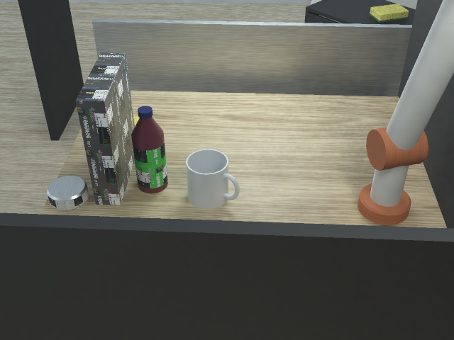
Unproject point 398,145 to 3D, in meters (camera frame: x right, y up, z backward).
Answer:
(0.321, 0.046, -1.054)

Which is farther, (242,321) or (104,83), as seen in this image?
(104,83)

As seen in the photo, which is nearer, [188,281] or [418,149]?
[188,281]

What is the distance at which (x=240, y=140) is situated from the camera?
4.621ft

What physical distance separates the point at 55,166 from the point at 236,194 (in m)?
1.426

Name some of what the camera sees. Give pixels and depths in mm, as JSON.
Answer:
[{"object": "mug", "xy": [209, 185], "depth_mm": 1165}, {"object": "can", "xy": [67, 193], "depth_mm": 1194}]

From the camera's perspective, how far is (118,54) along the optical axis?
1.209 m

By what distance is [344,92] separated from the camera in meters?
1.654

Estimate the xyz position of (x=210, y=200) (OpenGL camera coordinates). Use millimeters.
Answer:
(-35, -65, -1191)

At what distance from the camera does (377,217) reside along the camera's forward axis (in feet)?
3.781

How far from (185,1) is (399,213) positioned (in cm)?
304.8

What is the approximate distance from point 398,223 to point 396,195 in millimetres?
63

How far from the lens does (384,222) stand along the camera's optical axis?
1153 mm

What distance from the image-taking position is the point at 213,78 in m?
1.649

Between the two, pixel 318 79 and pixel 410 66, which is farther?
pixel 318 79

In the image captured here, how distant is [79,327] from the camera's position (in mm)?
704

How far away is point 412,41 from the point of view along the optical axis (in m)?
1.454

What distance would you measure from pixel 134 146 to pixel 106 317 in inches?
21.61
